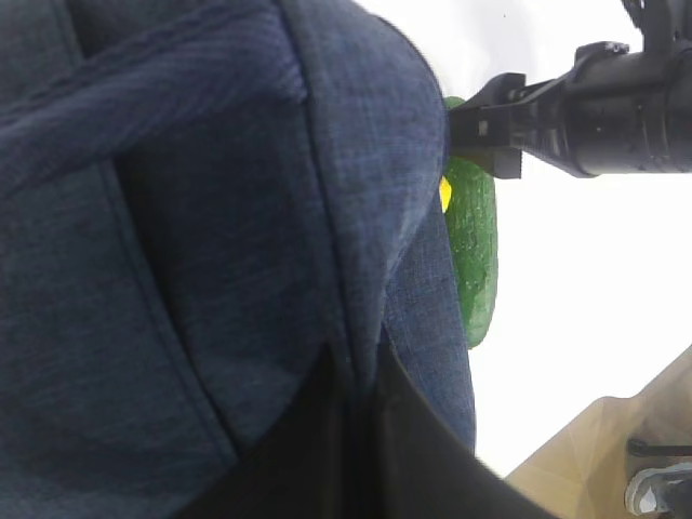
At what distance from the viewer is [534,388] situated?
44.2 cm

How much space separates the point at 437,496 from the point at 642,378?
53.3 cm

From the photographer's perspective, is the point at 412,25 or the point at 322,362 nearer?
the point at 322,362

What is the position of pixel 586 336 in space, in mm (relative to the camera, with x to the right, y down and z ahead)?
(214, 85, 477)

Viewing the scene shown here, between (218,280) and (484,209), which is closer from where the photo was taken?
(218,280)

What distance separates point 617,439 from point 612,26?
4.692 feet

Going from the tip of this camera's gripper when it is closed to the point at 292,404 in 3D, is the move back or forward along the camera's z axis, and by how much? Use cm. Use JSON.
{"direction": "back", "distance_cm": 3.0}

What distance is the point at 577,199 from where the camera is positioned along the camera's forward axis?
0.481 metres

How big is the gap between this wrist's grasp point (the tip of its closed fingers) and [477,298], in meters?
0.268

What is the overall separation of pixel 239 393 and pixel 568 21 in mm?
493

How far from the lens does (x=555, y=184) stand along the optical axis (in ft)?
1.537

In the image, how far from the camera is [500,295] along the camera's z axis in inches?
16.90

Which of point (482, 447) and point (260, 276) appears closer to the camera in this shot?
point (260, 276)

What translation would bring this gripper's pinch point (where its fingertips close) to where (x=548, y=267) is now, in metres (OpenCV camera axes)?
(0.171, -0.013, 0.338)

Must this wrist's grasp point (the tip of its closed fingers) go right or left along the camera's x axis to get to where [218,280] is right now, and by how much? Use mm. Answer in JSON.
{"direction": "left", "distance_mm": 28}

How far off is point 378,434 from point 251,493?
24 mm

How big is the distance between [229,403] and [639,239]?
514 mm

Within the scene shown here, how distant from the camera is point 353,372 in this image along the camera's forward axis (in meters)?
0.104

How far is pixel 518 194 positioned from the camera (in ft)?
1.462

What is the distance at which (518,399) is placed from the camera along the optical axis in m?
0.432

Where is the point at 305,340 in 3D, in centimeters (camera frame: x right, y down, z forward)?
(-0.8, 2.0, 10.8)

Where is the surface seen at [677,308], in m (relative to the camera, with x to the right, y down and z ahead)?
(0.337, 0.068, 0.546)

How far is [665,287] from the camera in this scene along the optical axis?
0.538 m

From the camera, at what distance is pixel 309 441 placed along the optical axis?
0.079m
